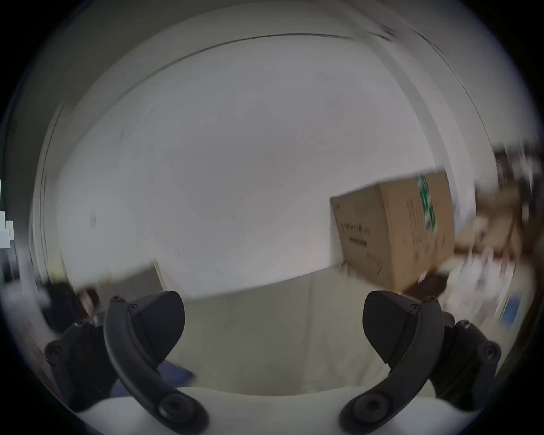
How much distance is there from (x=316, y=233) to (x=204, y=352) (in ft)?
3.270

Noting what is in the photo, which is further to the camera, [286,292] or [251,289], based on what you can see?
[251,289]

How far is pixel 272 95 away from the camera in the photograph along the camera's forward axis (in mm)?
1138

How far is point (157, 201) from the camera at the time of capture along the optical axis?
115.9cm

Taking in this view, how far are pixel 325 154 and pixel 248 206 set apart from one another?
2.318 feet

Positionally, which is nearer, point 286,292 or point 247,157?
point 286,292

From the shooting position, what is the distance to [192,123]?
1159 mm

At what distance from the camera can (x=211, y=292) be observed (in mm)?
1139

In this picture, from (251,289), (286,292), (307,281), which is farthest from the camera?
(251,289)

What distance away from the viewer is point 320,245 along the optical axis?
1129 mm

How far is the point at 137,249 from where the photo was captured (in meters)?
1.157

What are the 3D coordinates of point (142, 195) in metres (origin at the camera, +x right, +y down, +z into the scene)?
(-1.184, -0.204, 1.162)

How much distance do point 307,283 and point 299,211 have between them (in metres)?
0.495

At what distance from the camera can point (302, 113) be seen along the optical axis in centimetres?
113.0

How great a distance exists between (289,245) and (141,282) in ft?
3.822

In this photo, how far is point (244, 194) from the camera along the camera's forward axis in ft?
3.755

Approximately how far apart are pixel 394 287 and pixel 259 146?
1.212m

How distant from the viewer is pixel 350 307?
21.81 inches

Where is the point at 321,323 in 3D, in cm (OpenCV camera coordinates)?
(19.5, 41.6, 52.4)

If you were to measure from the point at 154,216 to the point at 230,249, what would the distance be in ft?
2.474

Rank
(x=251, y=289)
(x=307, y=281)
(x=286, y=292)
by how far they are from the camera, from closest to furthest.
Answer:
(x=286, y=292) < (x=307, y=281) < (x=251, y=289)

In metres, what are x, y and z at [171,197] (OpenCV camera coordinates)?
(-0.830, -0.167, 1.157)

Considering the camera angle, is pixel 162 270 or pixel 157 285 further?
pixel 162 270
